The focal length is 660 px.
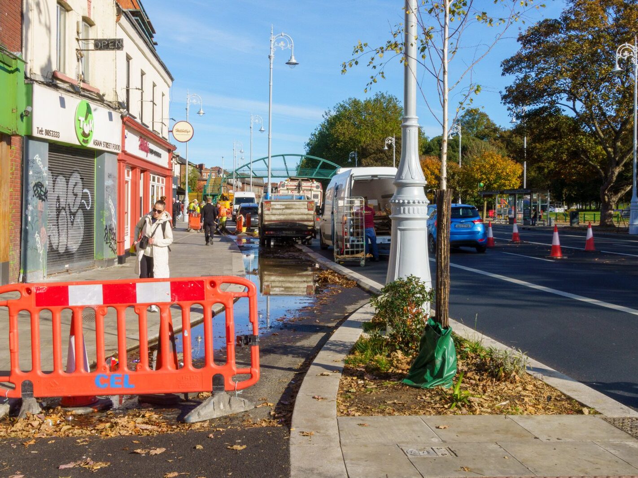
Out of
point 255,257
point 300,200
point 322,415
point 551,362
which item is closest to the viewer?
point 322,415

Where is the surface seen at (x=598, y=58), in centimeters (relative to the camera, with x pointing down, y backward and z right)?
(-1038, -3822, 1609)

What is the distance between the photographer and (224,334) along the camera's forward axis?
8352 mm

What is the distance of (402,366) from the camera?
20.3 feet

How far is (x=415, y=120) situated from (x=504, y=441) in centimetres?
397

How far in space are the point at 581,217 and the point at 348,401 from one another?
192 ft

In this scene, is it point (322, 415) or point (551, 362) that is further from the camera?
point (551, 362)

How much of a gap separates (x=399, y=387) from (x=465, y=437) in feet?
4.12

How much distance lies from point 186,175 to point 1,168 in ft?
122

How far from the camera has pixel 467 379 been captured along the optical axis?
18.9ft

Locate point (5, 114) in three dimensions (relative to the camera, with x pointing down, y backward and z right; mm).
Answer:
(-2067, -10969, -5182)

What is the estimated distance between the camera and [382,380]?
581 cm

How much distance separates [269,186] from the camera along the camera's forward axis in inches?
1668

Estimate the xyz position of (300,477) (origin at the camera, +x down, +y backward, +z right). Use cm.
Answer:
(136, -378, -10)

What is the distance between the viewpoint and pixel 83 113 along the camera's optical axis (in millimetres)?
14289

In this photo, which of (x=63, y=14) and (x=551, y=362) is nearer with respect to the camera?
(x=551, y=362)

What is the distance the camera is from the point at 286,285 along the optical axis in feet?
45.1

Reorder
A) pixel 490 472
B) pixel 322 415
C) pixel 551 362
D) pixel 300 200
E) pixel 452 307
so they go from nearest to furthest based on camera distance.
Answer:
pixel 490 472
pixel 322 415
pixel 551 362
pixel 452 307
pixel 300 200

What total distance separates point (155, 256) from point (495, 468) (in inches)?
273

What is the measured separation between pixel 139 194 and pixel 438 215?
17.3 m

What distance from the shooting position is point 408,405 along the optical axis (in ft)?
16.9

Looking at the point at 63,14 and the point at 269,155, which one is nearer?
the point at 63,14

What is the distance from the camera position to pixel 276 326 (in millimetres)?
8961
